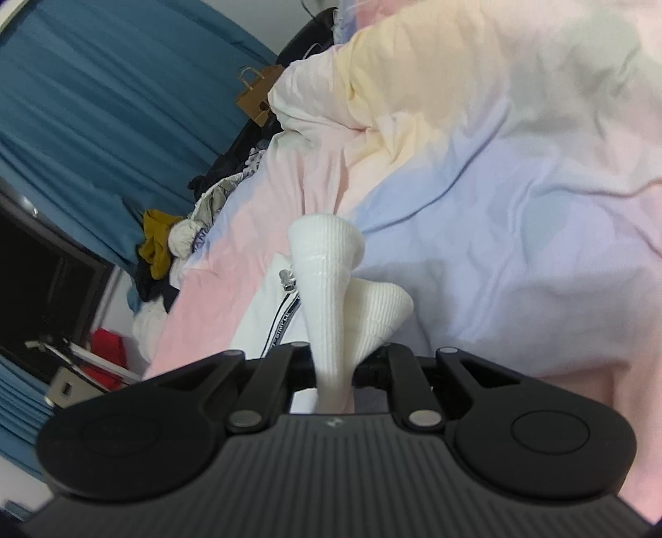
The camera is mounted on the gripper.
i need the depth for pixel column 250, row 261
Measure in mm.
Somewhere near 382mm.
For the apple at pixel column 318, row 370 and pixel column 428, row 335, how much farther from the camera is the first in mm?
I'd need a view that shows the apple, and this one doesn't.
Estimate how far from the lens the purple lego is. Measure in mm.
I don't see a purple lego.
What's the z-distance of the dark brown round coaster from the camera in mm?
I can't spot any dark brown round coaster.
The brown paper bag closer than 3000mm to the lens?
yes
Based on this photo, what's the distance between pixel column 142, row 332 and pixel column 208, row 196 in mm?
My estimate is 635mm.
